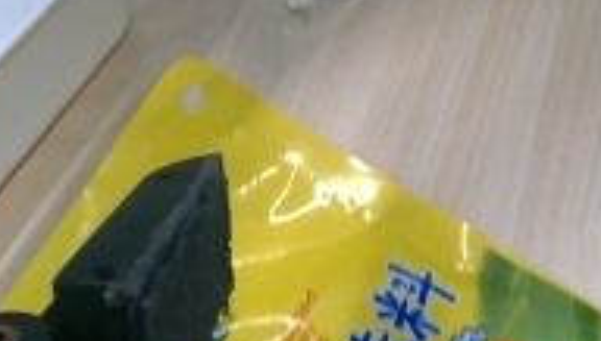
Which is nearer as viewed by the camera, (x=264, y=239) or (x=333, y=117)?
(x=264, y=239)

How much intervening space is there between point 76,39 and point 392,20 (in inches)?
4.50

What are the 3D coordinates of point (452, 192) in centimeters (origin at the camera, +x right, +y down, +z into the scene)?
(5.0, 0.7, 21.8)

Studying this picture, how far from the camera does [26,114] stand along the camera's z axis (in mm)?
202

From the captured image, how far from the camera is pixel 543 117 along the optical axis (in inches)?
9.26

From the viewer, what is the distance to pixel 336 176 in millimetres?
195

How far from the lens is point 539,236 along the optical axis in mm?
210

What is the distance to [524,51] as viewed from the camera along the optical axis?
0.252 metres

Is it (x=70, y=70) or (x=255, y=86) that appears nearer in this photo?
(x=70, y=70)

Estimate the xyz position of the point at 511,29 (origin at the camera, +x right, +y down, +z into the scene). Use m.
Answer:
(0.083, -0.055, 0.258)

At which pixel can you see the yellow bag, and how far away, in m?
[386, 333], 0.170 m

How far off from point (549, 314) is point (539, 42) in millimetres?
121

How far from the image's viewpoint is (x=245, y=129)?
191 millimetres

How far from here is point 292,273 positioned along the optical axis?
18.1cm

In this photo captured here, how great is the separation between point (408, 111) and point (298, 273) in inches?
3.20

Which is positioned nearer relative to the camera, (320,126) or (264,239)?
(264,239)

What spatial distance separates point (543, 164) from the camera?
0.225 m

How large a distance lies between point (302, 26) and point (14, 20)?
10.0cm
